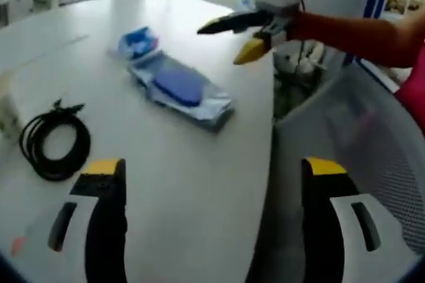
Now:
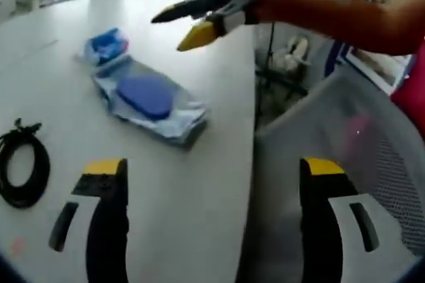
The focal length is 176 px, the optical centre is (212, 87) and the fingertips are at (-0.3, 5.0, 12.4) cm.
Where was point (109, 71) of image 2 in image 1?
[144, 64]
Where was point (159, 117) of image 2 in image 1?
[192, 104]
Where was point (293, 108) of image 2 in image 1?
[306, 102]
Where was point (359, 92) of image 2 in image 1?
[366, 91]
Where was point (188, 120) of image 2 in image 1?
[218, 107]
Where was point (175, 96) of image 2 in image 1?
[205, 88]
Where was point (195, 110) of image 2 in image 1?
[223, 99]
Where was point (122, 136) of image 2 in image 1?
[159, 119]
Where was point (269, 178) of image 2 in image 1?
[286, 166]
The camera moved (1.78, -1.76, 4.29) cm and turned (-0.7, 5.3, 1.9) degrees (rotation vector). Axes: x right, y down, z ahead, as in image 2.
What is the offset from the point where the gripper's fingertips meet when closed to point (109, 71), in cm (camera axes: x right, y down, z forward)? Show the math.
Match in image 1: (144, 64)
Lens distortion: too large to triangulate
Depth by eye ≈ 28.2 cm
Right of the camera ≈ -18.9 cm
Down from the camera ≈ -3.0 cm
Offset = (right, down, depth) - fingertips = (-18.9, -3.0, 28.2) - (-0.3, 5.0, 12.4) = (-18.6, -8.0, 15.8) cm
Is that point where the fingertips would close? no
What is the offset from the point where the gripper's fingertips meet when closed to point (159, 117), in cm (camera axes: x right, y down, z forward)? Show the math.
Match in image 1: (192, 104)
Lens distortion: too large to triangulate
Depth by eye ≈ 24.7 cm
Right of the camera ≈ -7.7 cm
Down from the camera ≈ 4.4 cm
Offset = (right, down, depth) - fingertips = (-7.7, 4.4, 24.7) - (-0.3, 5.0, 12.4) = (-7.4, -0.6, 12.3) cm
Is that point where the fingertips would close? no
